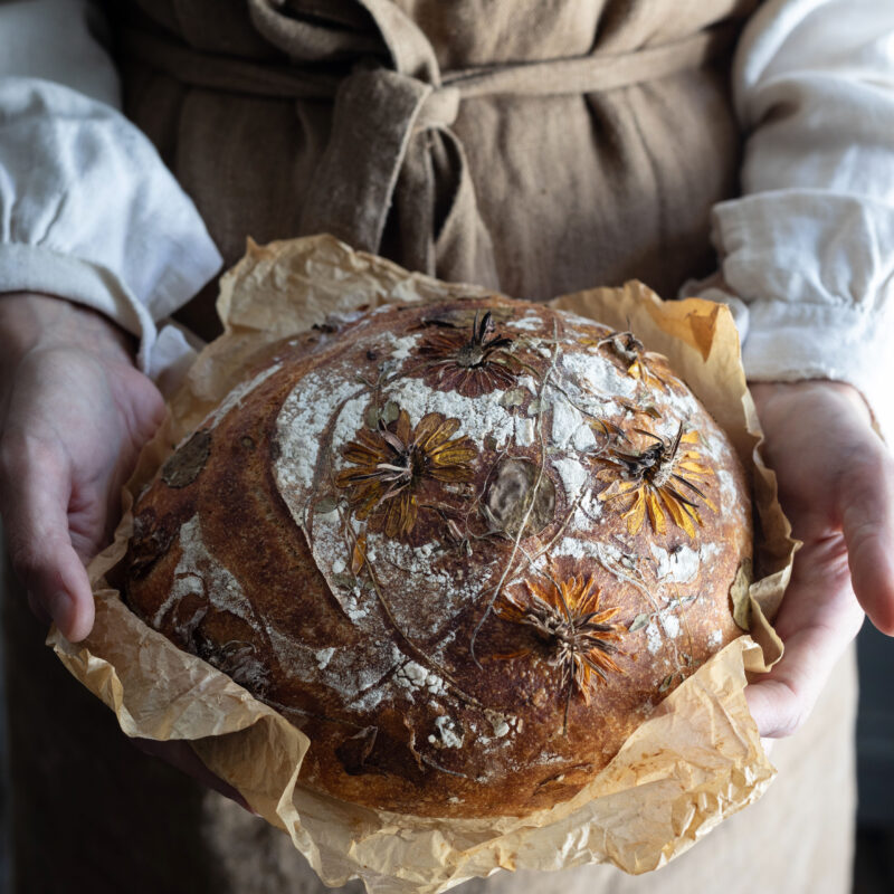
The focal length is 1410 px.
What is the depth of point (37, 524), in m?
0.580
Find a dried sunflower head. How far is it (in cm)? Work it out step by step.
Pixel: (402, 468)
Endpoints: (351, 504), (458, 427)
Span in the image = √((458 − 351)² + (504 − 427)²) = 132 px
Real span ≈ 5.2 cm
Distance from the camera = focal length × real span / span in the image = 1410 × 5.2 / 132 = 55.5 cm
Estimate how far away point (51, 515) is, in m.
0.587
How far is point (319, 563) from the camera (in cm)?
55.1
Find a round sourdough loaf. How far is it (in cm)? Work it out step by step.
Pixel: (449, 548)
Endpoints: (127, 561), (749, 539)
Span in the image = √((749 − 127)² + (561 − 539)²) = 622 px
Real span ≈ 24.5 cm
Distance from the camera = focal length × real span / span in the image = 1410 × 24.5 / 622 = 55.5 cm
